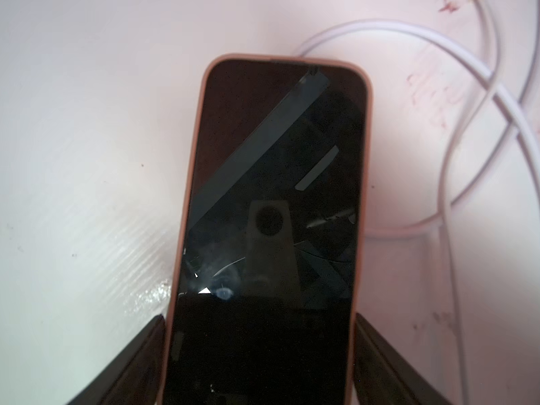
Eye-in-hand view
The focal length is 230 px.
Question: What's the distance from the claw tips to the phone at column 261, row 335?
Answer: 0.4 in

